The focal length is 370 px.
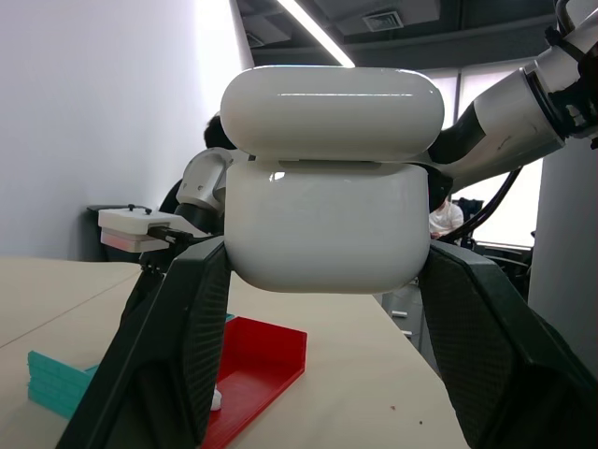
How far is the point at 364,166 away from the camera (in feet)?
0.295

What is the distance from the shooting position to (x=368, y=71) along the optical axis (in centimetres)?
7.9

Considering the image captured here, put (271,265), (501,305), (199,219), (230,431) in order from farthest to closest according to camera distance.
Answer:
(199,219), (230,431), (271,265), (501,305)

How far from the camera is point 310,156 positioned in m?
0.086

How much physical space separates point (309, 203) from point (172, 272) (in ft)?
0.113

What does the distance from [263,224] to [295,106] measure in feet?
0.091

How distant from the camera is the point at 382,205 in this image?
8.7cm

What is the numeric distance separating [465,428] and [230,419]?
0.235 metres

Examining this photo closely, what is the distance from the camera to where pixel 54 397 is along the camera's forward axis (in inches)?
10.50

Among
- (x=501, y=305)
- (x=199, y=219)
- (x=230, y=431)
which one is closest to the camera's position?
(x=501, y=305)

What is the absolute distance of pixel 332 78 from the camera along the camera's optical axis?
78 mm

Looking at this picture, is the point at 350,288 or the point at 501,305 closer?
the point at 501,305

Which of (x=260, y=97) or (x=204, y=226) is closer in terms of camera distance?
(x=260, y=97)

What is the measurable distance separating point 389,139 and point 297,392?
0.303m

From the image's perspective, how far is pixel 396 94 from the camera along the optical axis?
77mm

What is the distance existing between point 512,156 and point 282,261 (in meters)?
0.273

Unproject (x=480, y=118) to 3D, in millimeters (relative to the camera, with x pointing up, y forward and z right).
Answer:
(85, 288, 144)

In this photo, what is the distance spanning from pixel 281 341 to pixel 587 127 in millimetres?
303

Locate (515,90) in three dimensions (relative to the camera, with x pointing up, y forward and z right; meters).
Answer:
(0.103, 0.275, 0.165)

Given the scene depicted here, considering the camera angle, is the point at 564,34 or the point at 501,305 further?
the point at 564,34

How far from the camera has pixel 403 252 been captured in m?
0.086

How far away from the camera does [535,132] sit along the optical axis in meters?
0.271

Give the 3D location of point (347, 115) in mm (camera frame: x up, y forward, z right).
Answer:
(23, 77, 10)
